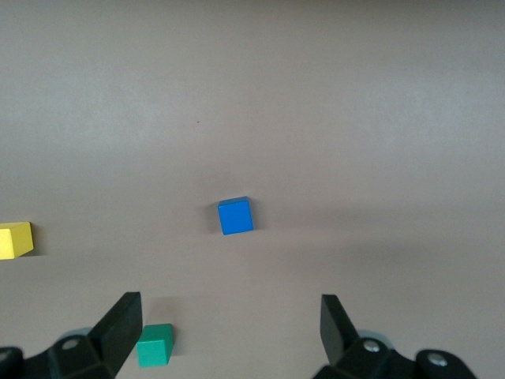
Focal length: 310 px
Query: The blue block near [235, 217] is where the cube near [155, 345] has to end up. Which way does it move, left or right?
[1] left
[2] right
Result: [2]
Query: Is the cube near [155, 345] located up or down from the blue block near [235, 217], as seen in the picture?
[1] down
[2] up
Result: [1]
Query: If the camera-carrying gripper advances 0.42 m, do the fingertips travel past the point even with the cube near [155, 345]?
[1] No
[2] Yes
Result: [2]
